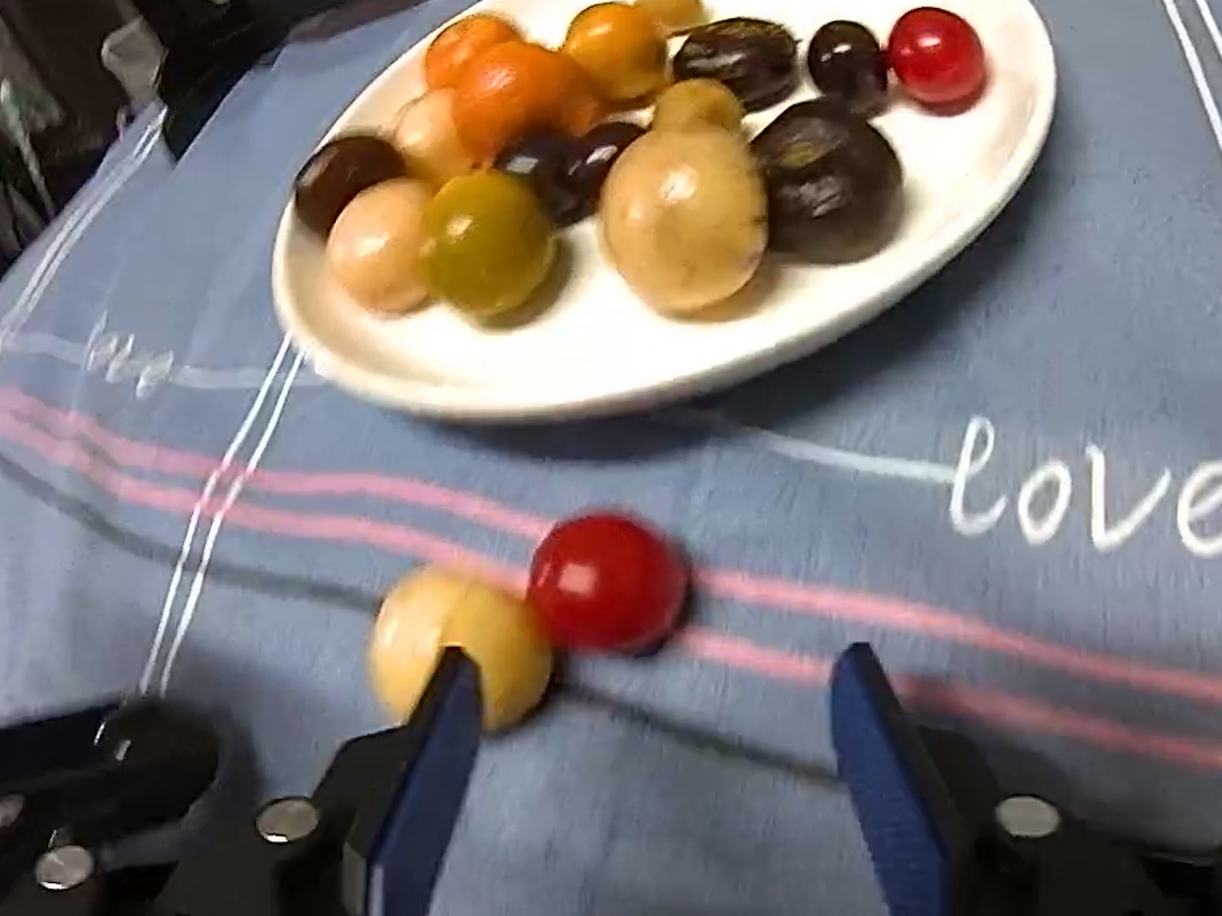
**Question:** To widen the gap between the red tomato @ x=608, y=583 and the dark cherry @ x=848, y=63 by nudging only the dark cherry @ x=848, y=63, which side of the dark cherry @ x=848, y=63 do you touch, left or right, in the camera's view?
**Answer:** Left

**Question:** Suppose a hand passes sideways just in front of the lens, blocking the red tomato @ x=608, y=583 earlier than the dark cherry @ x=848, y=63. From which side, left or right, did it enter?
**Answer:** Left

**Question:** In pixel coordinates with the origin at the top-left and y increasing downward, which has the larger y value: the dark cherry @ x=848, y=63 or the red tomato @ x=608, y=583?
**Answer:** The red tomato

